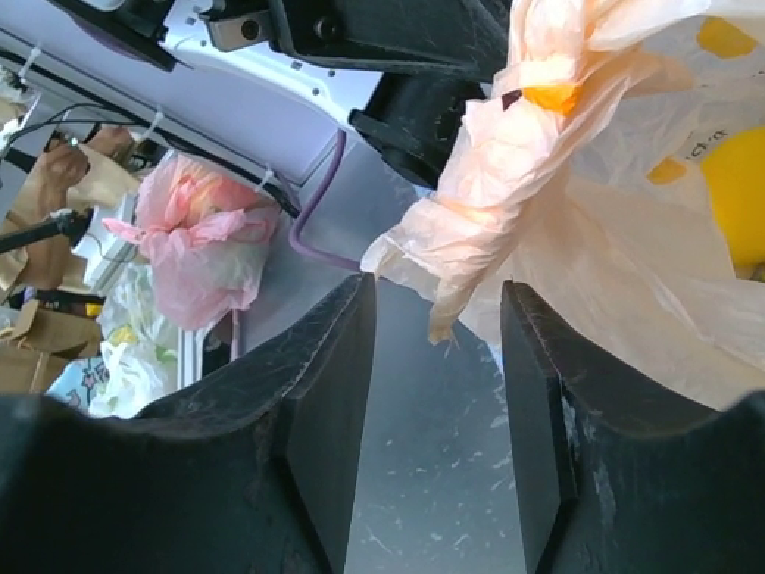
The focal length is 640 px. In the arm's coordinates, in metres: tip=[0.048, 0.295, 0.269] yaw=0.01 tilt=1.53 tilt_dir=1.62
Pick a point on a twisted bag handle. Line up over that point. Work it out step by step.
Twisted bag handle: at (481, 190)
Spot straight below the gripper: (431, 294)
Gap right in the picture ≈ 0.025 m
Gap up in the picture ≈ 0.012 m
Picture right, in the arm's axes = (cos(yaw), sin(yaw)) = (cos(0.01), sin(0.01)) = (1.000, 0.010)
Picture up, in the arm's axes = (-sin(yaw), cos(yaw)) = (-0.010, 1.000)
Move = gap right × picture right + gap up × picture up = 0.025 × (1.000, 0.010) + 0.012 × (-0.010, 1.000) = (0.025, 0.012) m
Target = tip + move = (0.048, 0.295) + (0.025, 0.012) = (0.073, 0.307) m
Length of the move = √(0.025² + 0.012²) = 0.028 m
Lined up to begin with (within 0.02 m)? 0.028 ≥ 0.02, so no
